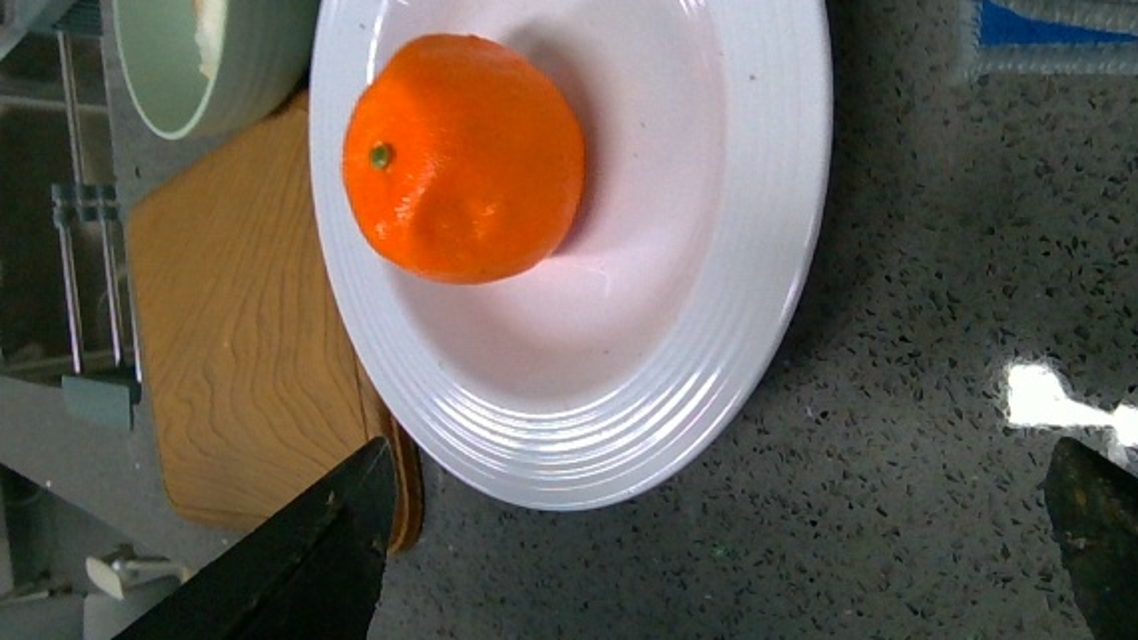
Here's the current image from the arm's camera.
> Hey, how wide's the orange at <463, 156>?
A. 2 inches B. 3 inches C. 1 inch
B
> I want to know how far the orange at <463, 156> is from the camera.
A. 18 inches B. 8 inches C. 4 inches
B
